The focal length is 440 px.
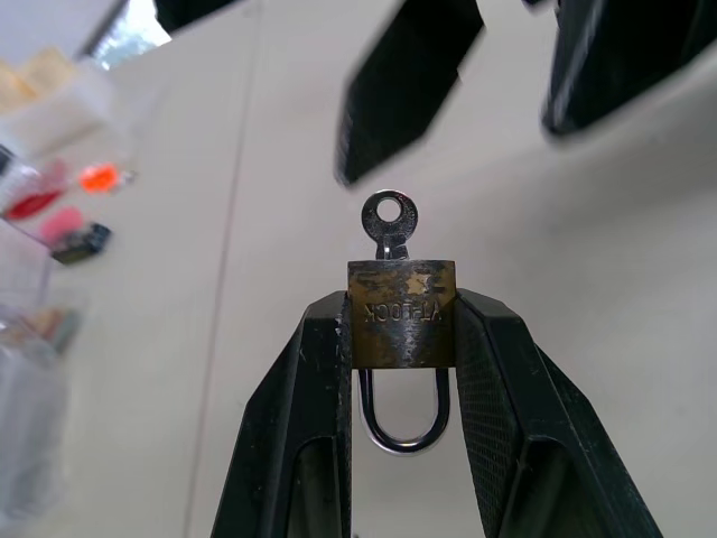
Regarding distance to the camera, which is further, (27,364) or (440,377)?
(27,364)

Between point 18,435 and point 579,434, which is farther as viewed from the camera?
point 18,435

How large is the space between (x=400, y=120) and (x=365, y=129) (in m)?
0.011

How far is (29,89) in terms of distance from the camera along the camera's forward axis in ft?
1.817

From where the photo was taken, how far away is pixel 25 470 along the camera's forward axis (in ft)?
0.785

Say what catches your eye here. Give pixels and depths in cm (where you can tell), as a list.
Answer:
- silver shackle [403, 420]
- small silver key [390, 222]: 10.7 cm
- brass padlock [401, 313]: 9.7 cm

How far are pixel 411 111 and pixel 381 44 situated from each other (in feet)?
0.066

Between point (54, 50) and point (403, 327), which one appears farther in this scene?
point (54, 50)

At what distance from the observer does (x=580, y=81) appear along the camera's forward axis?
76mm

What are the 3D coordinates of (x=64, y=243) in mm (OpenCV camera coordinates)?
(-264, -25, 392)

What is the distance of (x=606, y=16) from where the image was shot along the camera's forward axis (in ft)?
0.238

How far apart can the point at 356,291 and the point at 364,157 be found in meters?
0.043

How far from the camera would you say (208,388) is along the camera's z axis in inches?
9.91

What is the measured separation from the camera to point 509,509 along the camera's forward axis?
0.065 metres

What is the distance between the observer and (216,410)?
24.2cm

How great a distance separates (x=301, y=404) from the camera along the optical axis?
0.063m

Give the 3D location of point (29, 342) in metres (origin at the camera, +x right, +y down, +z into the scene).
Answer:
(-0.220, 0.047, 0.291)
